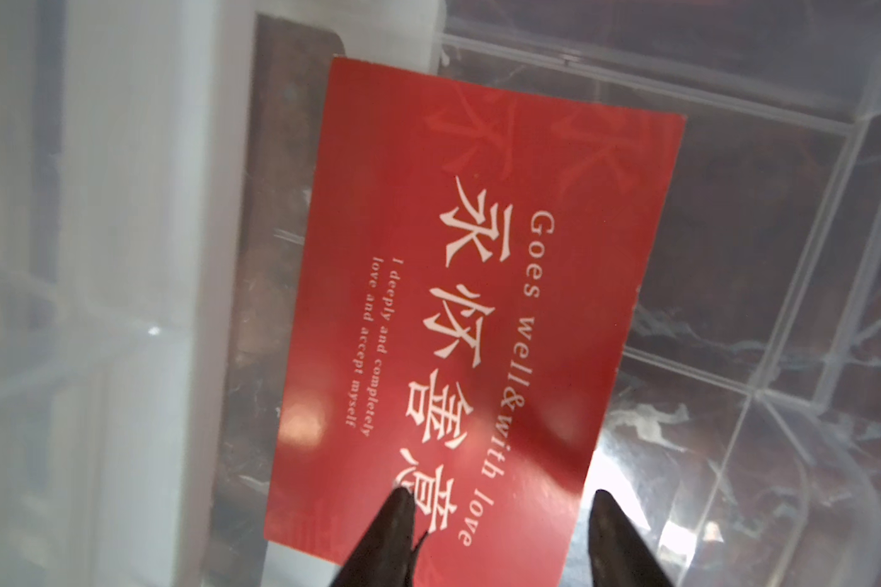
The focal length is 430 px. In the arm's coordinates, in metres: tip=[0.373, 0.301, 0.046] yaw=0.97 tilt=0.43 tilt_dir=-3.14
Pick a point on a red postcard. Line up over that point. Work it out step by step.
Red postcard: pixel (475, 308)
Going straight down, the gripper lands at: (515, 465)
Gap right in the image ≈ -0.011 m
Gap up in the image ≈ 0.037 m
Image right, in the arm's axes = (cos(yaw), sin(yaw)) = (cos(0.97), sin(0.97)) = (0.565, 0.825)
Image up, in the arm's axes = (-sin(yaw), cos(yaw)) = (-0.825, 0.565)
Move = gap right × image right + gap up × image up = -0.011 × (0.565, 0.825) + 0.037 × (-0.825, 0.565) = (-0.037, 0.012) m
New position = tip + move = (0.373, 0.301) + (-0.037, 0.012) = (0.336, 0.313) m
Distance to move = √((-0.037)² + 0.012²) = 0.039 m
Already lined up (within 0.02 m)? 0.039 ≥ 0.02, so no
